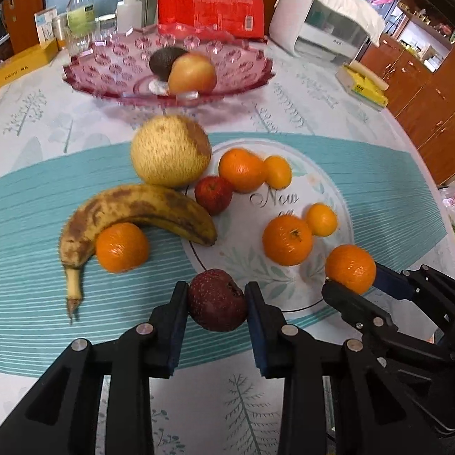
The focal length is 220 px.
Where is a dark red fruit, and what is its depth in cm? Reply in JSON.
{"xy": [217, 304], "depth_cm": 10.0}
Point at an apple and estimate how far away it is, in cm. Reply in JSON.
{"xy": [193, 72], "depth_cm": 19.9}
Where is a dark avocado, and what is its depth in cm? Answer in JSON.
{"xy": [162, 59], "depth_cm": 22.3}
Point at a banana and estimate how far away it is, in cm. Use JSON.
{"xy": [140, 204], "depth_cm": 16.4}
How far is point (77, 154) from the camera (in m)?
0.202
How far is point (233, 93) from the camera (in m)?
0.177
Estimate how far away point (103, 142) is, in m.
0.213
